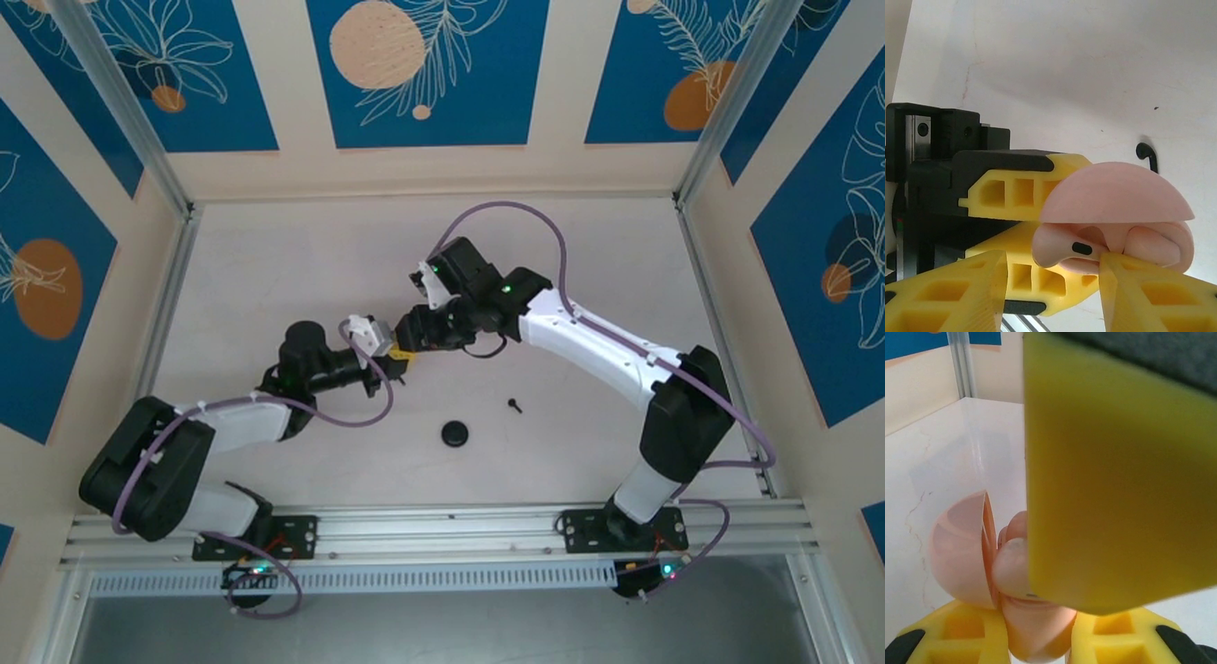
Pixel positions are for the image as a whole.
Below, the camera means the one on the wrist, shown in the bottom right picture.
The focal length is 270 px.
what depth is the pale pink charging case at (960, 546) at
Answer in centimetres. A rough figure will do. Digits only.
6
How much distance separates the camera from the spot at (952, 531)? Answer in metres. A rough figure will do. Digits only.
0.06
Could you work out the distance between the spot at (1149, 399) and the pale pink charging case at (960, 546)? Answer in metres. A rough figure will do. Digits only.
0.05
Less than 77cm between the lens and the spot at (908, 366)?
yes
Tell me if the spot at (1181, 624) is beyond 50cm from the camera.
no
